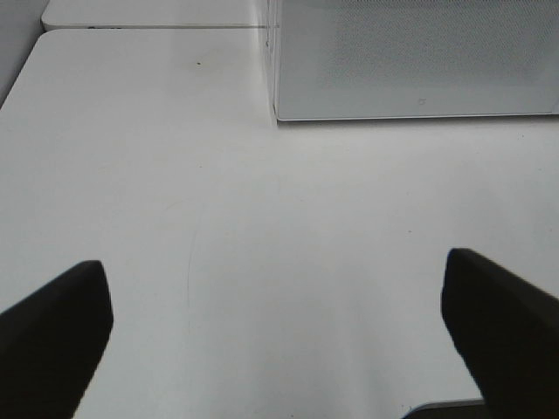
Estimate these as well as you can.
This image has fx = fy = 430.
does the microwave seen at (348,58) fall within 80 centimetres of gripper tips
Write 1 for yes and 0 for no.
Answer:
1
